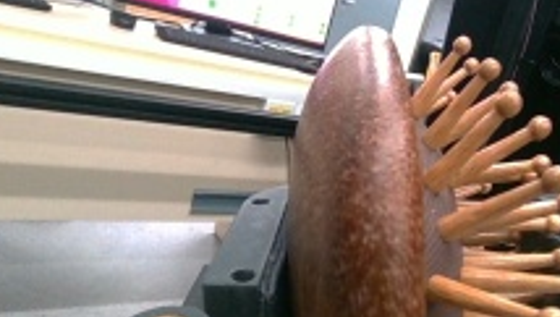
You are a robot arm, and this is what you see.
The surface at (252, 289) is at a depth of 0.08 meters.
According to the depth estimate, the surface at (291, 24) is 1.73 meters from the camera.
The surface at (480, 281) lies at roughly 0.09 meters from the camera.
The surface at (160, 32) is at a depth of 1.49 meters.
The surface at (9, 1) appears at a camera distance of 1.34 meters.
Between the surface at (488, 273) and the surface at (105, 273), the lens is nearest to the surface at (488, 273).
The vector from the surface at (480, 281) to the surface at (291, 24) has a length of 1.69 meters.
